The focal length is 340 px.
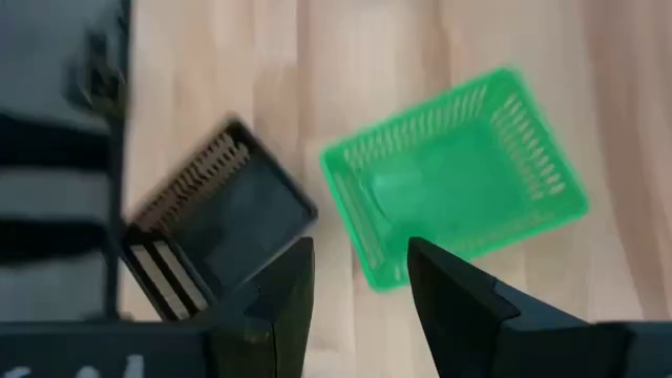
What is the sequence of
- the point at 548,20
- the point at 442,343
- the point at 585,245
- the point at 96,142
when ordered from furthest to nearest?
the point at 96,142 > the point at 548,20 > the point at 585,245 > the point at 442,343

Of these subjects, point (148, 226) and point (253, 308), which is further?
point (148, 226)

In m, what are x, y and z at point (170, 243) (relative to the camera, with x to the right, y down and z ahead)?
(-0.159, 0.050, 0.332)

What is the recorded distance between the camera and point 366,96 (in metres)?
0.32

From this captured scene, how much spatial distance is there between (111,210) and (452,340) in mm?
388

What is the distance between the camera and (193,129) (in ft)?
1.16

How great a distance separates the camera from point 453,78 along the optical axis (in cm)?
30.1

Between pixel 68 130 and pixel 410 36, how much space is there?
39.2cm

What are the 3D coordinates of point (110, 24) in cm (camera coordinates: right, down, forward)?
(-25.3, -19.0, 38.4)

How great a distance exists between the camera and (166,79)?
36.8 cm

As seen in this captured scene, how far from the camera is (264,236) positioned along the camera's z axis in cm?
32.1

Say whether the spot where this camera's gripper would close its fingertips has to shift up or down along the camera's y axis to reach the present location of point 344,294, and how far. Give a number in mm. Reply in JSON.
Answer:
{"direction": "down", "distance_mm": 71}

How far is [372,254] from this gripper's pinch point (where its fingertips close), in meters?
0.16

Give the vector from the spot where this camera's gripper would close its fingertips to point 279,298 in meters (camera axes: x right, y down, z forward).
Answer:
(-0.021, 0.002, -0.043)

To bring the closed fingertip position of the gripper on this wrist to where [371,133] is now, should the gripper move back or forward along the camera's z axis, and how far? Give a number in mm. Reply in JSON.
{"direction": "forward", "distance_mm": 146}

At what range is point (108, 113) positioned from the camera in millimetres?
355

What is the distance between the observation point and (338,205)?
252 mm

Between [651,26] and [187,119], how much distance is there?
419 millimetres

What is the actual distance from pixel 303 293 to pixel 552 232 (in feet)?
0.85

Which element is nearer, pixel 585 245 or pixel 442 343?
pixel 442 343

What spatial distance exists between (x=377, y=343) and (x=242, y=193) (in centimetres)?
18.4

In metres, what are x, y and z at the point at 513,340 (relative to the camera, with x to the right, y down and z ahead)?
(0.030, 0.025, 0.056)

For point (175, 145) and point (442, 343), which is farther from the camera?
point (175, 145)

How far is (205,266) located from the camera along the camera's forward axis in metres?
0.33

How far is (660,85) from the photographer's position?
0.27 meters

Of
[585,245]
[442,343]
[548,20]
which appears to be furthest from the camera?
[548,20]

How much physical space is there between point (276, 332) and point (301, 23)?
0.34 m
